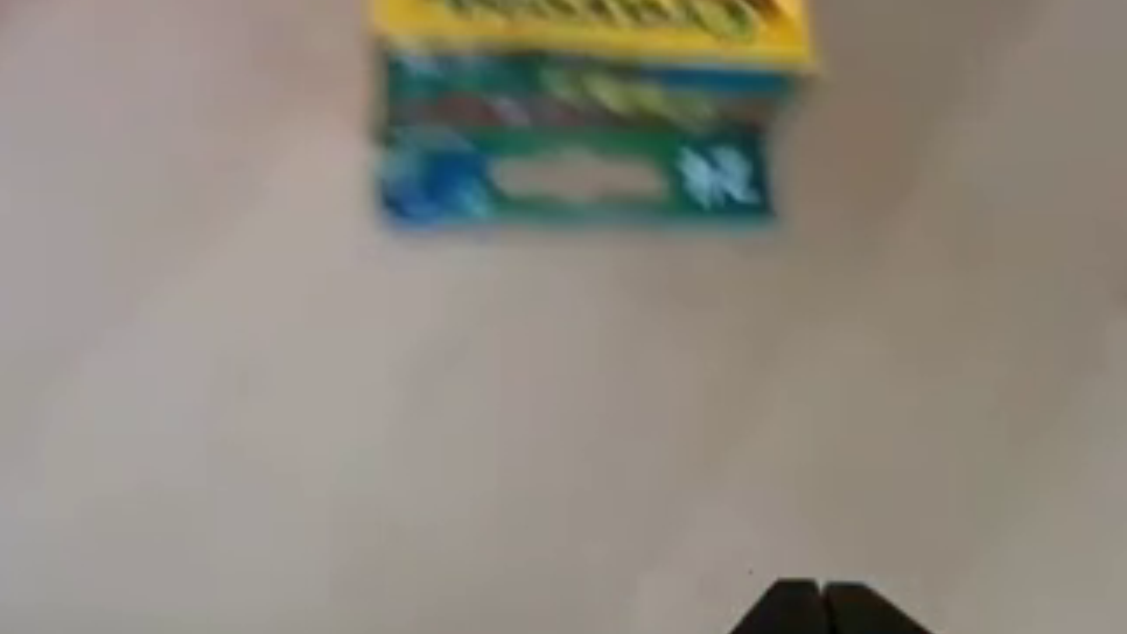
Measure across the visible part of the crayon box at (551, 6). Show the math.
Real size ~ 7.4 cm
Endpoints: (370, 9), (811, 4)
Apparent size = sqrt((811 - 370)**2 + (9 - 4)**2) = 441 px
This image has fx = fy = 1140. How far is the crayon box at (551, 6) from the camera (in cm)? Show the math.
Depth = focal length * real size / apparent size = 1140 * 7.4 / 441 = 19.1 cm
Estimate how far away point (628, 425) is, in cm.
19.5
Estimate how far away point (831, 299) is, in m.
0.210
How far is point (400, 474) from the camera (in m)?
0.184
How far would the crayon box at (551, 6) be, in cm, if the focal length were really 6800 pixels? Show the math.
Depth = focal length * real size / apparent size = 6800 * 7.4 / 441 = 114.1 cm
